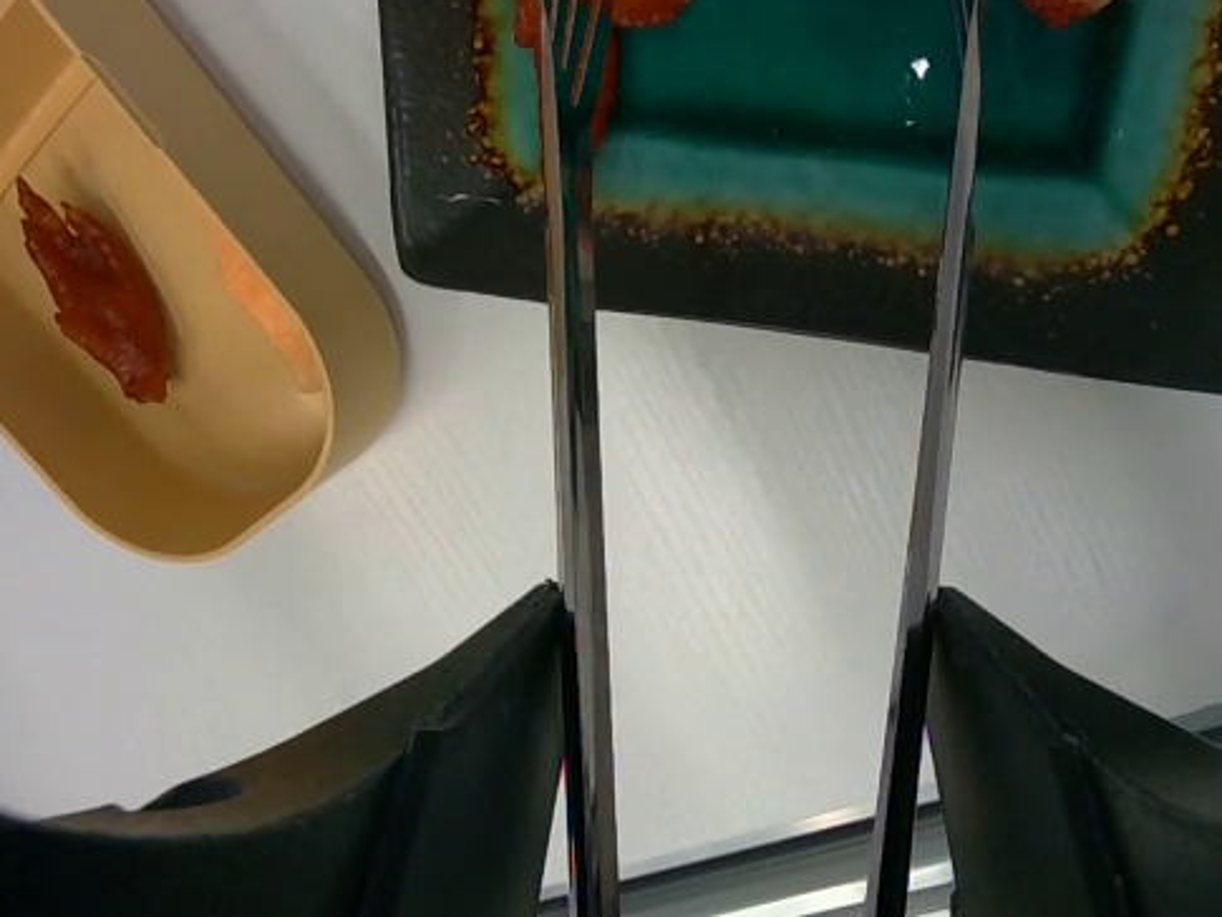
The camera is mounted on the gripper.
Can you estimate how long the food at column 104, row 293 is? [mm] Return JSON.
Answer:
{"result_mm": 57}
